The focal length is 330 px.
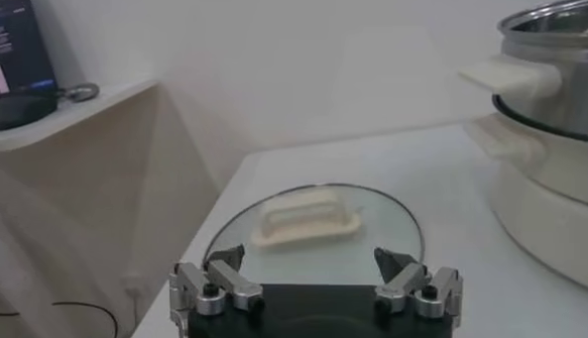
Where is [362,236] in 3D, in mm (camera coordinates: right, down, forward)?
(87, 86, 420)

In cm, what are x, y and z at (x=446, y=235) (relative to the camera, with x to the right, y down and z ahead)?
(18.3, 8.0, 39.3)

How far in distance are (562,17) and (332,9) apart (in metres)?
0.358

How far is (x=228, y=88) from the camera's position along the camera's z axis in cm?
71.1

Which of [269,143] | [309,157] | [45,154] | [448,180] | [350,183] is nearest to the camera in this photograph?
[448,180]

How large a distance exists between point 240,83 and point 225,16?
0.130 meters

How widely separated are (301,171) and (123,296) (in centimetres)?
86.3

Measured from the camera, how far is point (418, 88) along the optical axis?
2.109 ft

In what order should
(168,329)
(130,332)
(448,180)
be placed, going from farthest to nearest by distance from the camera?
(130,332), (448,180), (168,329)

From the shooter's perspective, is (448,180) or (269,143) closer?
(448,180)

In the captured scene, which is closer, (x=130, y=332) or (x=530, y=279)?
(x=530, y=279)

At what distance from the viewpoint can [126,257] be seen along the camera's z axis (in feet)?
3.317

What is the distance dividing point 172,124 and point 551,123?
28.03 inches

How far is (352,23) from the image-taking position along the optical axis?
0.613 meters

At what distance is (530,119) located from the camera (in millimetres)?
279

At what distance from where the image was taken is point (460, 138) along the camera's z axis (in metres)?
0.589

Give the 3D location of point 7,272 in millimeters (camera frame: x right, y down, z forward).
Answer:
(-835, 303, 965)

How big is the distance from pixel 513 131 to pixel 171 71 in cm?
65.0

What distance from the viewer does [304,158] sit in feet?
2.186

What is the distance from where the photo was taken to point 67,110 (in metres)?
0.549

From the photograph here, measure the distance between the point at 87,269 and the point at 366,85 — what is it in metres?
1.037

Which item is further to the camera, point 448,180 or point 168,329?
point 448,180

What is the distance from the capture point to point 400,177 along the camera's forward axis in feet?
1.728
